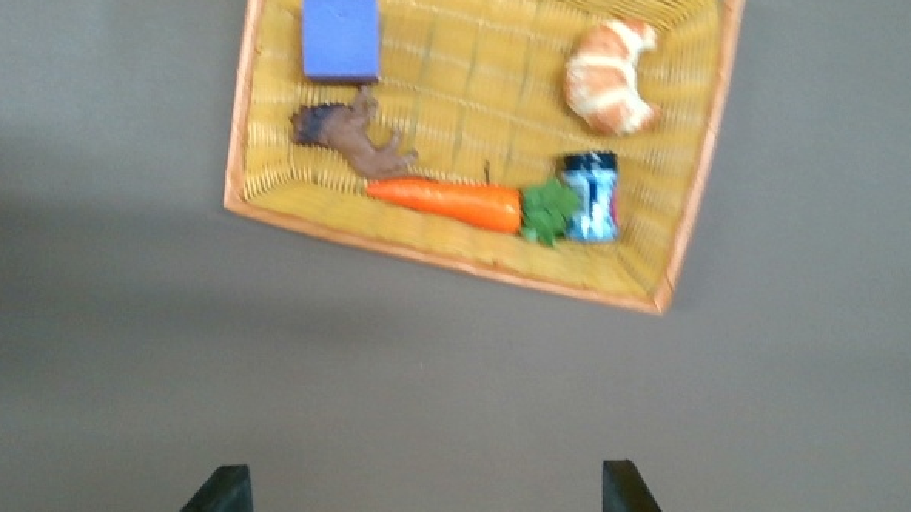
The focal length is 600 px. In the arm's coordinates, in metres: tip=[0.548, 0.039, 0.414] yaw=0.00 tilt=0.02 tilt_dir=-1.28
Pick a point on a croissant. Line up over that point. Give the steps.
Croissant: at (600, 70)
Where the gripper would land: (449, 267)
Offset right in the image ~ 0.130 m
Offset up in the image ~ 0.166 m
Image right, in the arm's axes = (cos(yaw), sin(yaw)) = (cos(0.00), sin(0.00)) = (1.000, 0.000)
Image up, in the arm's axes = (-sin(yaw), cos(yaw)) = (0.000, 1.000)
Move = offset right * image right + offset up * image up = 0.130 * (1.000, 0.000) + 0.166 * (0.000, 1.000) = (0.130, 0.166) m
New position = tip + move = (0.548, 0.039) + (0.130, 0.166) = (0.678, 0.205) m
Distance to move = sqrt(0.130**2 + 0.166**2) = 0.211 m
Lined up before the move (within 0.02 m)? 0.211 >= 0.02, so no
